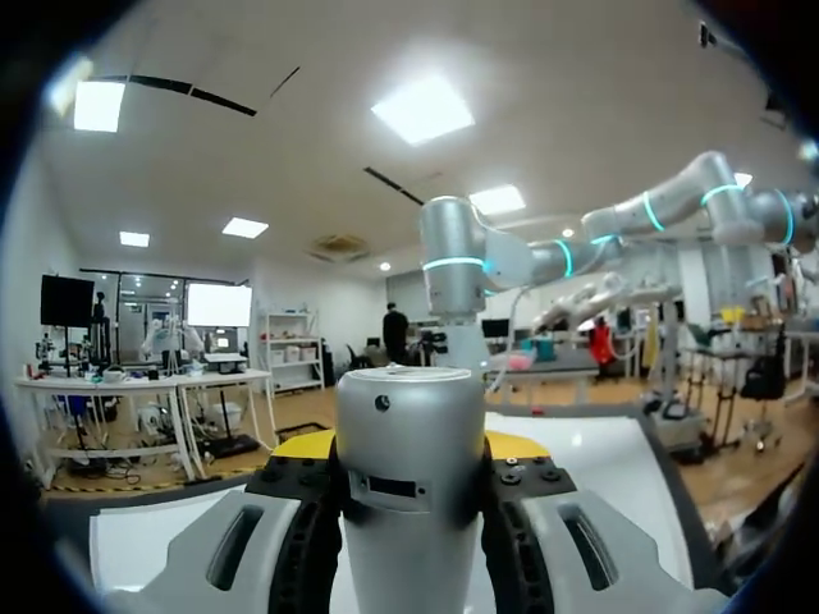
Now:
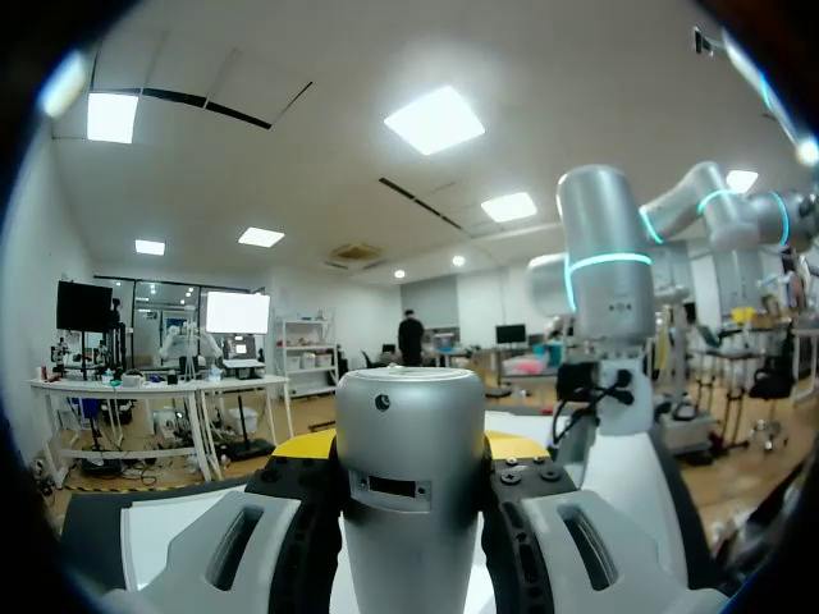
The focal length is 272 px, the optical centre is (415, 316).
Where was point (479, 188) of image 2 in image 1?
[467, 180]
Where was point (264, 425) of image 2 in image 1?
[247, 420]
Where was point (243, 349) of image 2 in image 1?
[225, 343]
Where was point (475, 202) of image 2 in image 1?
[462, 194]
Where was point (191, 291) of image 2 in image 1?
[175, 283]
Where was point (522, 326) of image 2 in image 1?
[508, 321]
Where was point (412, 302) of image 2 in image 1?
[397, 295]
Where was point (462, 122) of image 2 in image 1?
[451, 112]
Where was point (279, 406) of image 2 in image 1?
[262, 400]
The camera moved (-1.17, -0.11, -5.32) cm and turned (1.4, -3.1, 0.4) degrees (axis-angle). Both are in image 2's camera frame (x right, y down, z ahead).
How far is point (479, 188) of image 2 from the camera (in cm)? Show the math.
In image 1: (467, 180)
Lens distortion: too large to triangulate
Depth by eye ≈ 278.7 cm
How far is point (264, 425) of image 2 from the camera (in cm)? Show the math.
In image 1: (247, 420)
Lens distortion: too large to triangulate
Depth by eye ≈ 285.6 cm
